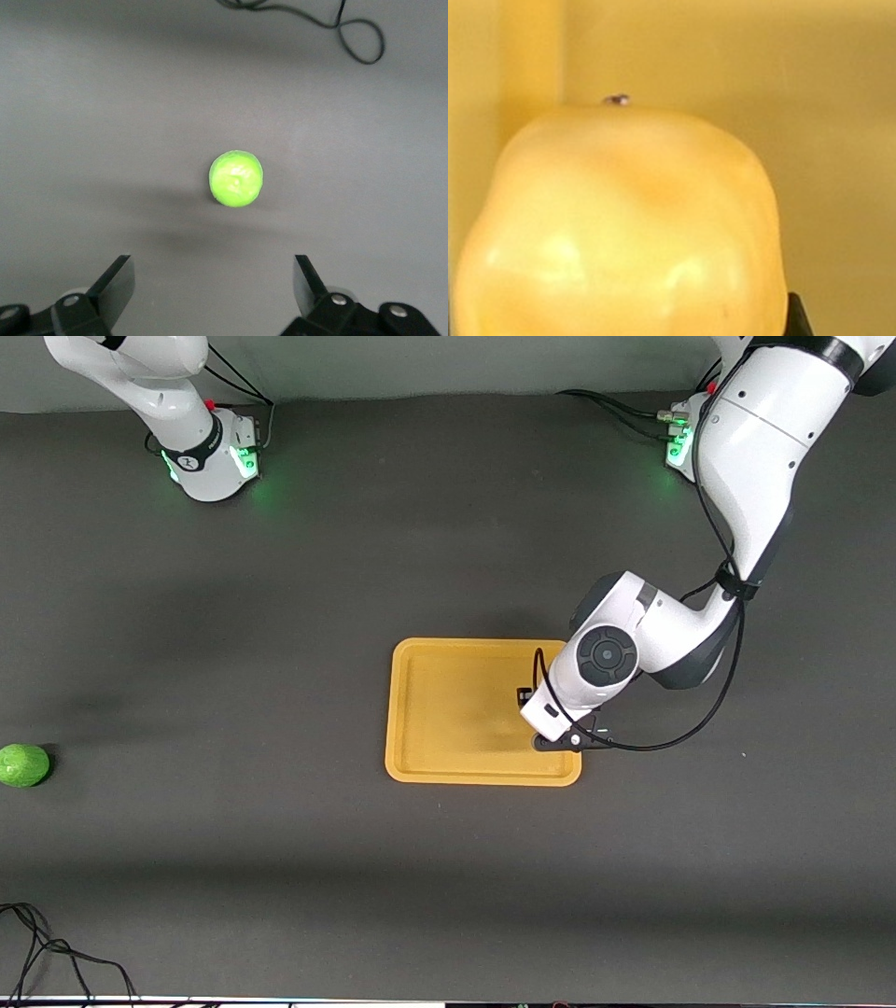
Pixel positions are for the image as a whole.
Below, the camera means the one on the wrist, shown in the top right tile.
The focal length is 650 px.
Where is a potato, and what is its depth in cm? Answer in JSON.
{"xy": [621, 278], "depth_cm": 11.1}
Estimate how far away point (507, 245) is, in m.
0.114
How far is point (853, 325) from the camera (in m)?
0.203
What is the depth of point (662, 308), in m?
0.111
